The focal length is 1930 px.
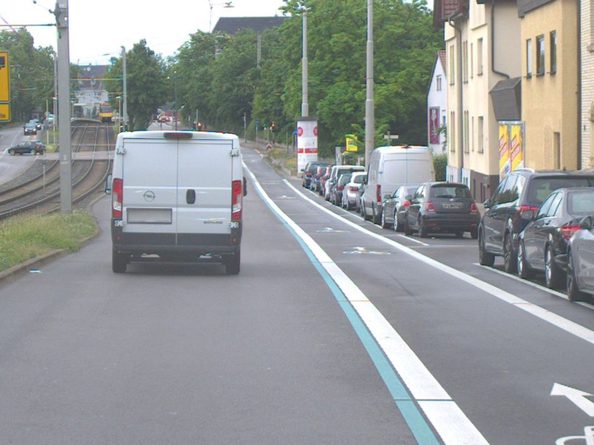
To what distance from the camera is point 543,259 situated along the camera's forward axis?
2973cm

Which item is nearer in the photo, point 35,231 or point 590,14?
point 35,231

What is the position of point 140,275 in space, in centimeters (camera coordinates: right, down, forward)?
(-233, 79, 2881)

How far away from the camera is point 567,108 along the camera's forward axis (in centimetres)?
6006

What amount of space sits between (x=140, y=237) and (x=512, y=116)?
49525 millimetres

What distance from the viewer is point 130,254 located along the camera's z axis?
29.3m

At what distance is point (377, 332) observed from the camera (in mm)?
18956

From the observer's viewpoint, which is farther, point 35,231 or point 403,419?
point 35,231

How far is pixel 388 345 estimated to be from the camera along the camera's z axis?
17579 millimetres

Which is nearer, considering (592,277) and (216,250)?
(592,277)

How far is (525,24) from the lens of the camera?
76.6m

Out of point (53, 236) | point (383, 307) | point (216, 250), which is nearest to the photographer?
point (383, 307)

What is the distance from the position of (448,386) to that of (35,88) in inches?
836

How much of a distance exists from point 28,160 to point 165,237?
20.9ft

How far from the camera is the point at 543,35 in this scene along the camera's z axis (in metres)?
65.8

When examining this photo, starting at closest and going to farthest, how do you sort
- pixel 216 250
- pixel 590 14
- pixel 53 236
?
1. pixel 216 250
2. pixel 53 236
3. pixel 590 14

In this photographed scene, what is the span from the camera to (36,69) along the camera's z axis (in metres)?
34.3

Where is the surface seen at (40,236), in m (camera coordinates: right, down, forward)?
(-4.81, 0.26, 36.03)

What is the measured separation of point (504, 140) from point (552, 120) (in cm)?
1318

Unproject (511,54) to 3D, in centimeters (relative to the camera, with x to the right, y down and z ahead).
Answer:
(849, -661, 7671)

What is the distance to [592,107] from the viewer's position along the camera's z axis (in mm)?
57685

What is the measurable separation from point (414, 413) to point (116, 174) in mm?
16455

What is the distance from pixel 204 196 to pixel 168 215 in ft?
2.01
